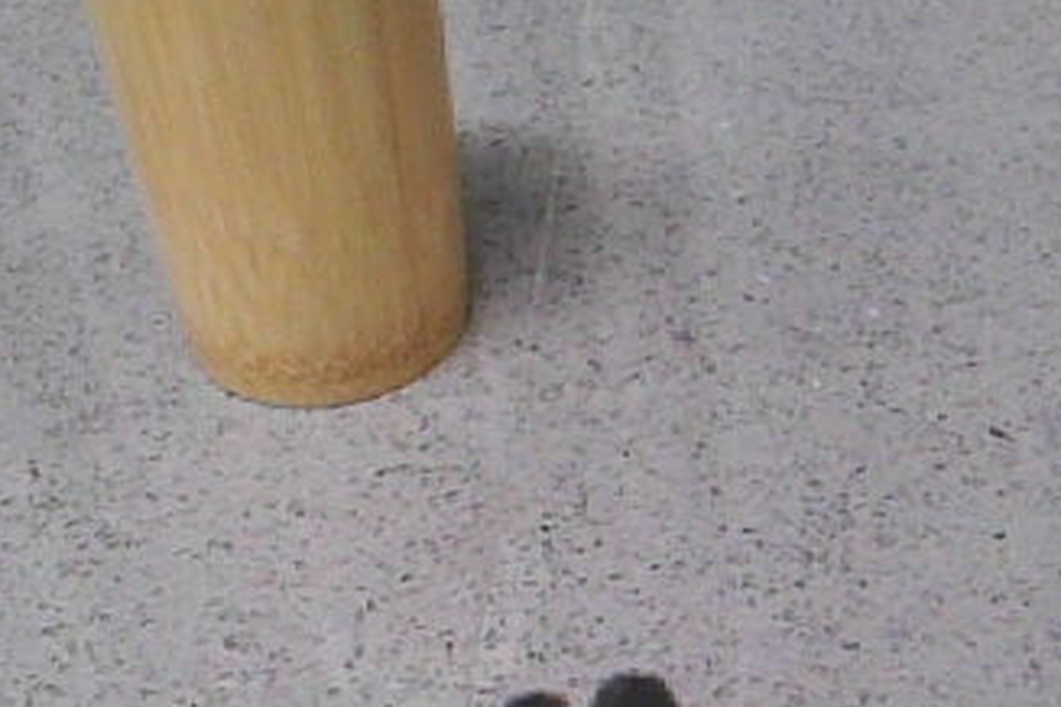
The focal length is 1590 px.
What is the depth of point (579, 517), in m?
0.39
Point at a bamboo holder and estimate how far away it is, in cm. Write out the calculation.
Location: (332, 303)
Edge pixels: (130, 141), (442, 49)
Size in pixels = √((442 - 130)² + (141 - 49)²) = 325 px
Actual size ≈ 7.3 cm
Distance = focal length · actual size / size in pixels = 1590 · 7.3 / 325 = 35.7 cm
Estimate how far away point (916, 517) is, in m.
0.38
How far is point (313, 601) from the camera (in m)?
0.37
